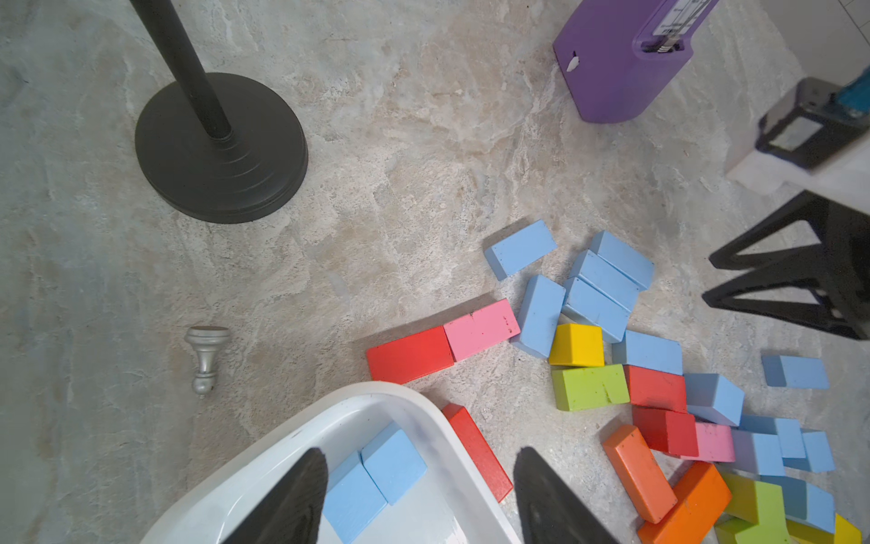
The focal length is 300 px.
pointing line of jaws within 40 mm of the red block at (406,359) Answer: no
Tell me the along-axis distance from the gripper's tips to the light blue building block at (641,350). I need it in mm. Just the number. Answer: 148
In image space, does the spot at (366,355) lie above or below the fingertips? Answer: above
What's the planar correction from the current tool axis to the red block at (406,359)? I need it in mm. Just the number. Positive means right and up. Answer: -12, -51
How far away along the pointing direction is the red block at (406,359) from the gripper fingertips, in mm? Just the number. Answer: 106
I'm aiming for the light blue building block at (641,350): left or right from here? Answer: right
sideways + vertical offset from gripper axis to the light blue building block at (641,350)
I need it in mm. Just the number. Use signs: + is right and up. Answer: 191, -77
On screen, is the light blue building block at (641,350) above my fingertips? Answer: yes
